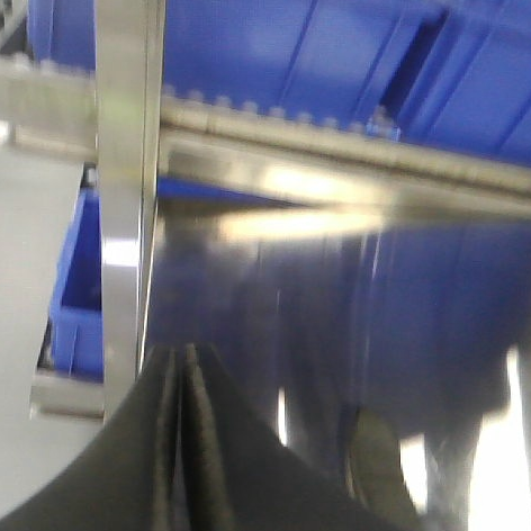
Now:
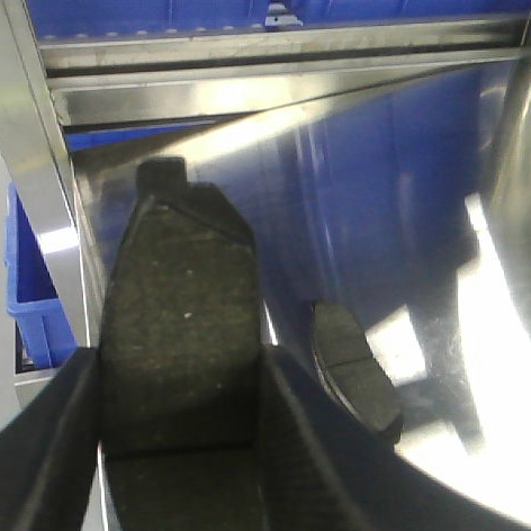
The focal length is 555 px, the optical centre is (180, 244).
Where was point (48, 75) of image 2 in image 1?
[161, 123]
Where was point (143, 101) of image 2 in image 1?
[237, 170]
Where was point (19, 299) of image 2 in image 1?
[62, 302]
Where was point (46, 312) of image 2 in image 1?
[84, 321]
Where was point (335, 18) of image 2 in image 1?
[433, 139]
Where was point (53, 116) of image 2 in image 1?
[154, 160]
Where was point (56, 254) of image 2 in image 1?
[114, 278]
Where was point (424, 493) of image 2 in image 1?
on the gripper
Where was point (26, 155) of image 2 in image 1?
[119, 187]
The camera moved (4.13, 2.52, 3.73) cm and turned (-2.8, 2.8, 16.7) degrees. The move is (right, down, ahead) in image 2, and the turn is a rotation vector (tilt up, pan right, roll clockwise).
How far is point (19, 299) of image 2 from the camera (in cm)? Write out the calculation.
Match in image 1: (62, 302)
Lens distortion: small
With the camera's turn undone = (62, 302) rotated by (2.8, -2.8, -16.7) degrees = (52, 311)
Parallax in x = 52 - 19 = 33 px
Pixels from centre = 52 - 180 = -128 px
Depth = (focal length × move right - pixels from centre × move ahead) / parallax = (555 × 4.13 - (-128) × 3.73) / 33 = (2292.15 - (-477.44)) / 33 = 2769.59 / 33 = 83.9 cm
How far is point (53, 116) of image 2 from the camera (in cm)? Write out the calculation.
Match in image 1: (154, 160)
Lens distortion: small
With the camera's turn undone = (154, 160) rotated by (2.8, -2.8, -16.7) degrees = (99, 147)
Parallax in x = 99 - 53 = 46 px
Pixels from centre = 99 - 180 = -81 px
Depth = (focal length × move right - pixels from centre × move ahead) / parallax = (555 × 4.13 - (-81) × 3.73) / 46 = (2292.15 - (-302.13)) / 46 = 2594.28 / 46 = 56.4 cm
